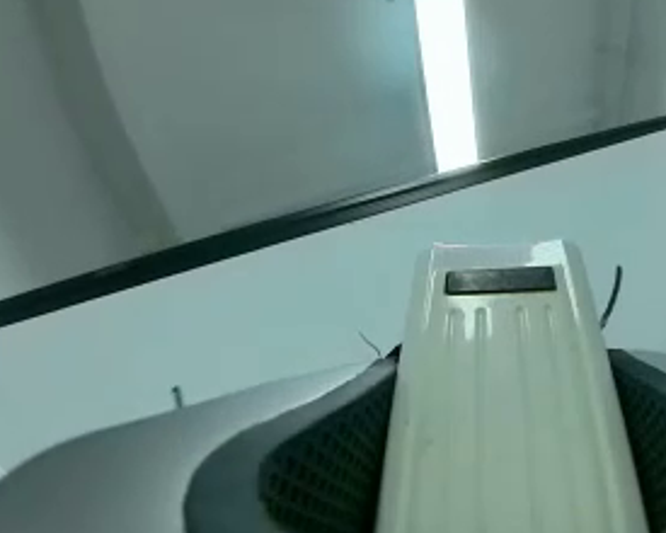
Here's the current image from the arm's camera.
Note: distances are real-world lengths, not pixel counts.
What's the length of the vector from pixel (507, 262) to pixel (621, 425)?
5.8 centimetres.
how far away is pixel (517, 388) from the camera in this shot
9.1 centimetres.
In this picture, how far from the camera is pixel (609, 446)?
7.3 centimetres.
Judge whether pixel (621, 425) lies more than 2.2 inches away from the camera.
Yes.
